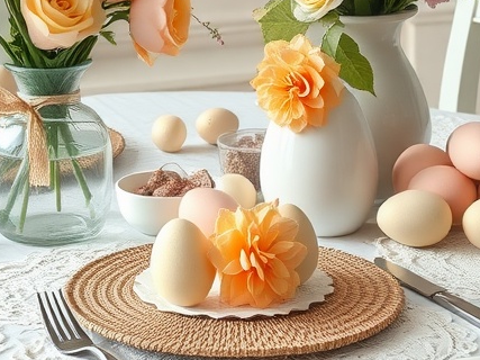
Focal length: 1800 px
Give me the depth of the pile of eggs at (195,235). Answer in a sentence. The pile of eggs at (195,235) is at a depth of 185.2 cm.
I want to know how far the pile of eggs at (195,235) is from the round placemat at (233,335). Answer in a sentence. The vector from the pile of eggs at (195,235) to the round placemat at (233,335) has a length of 11.1 cm.
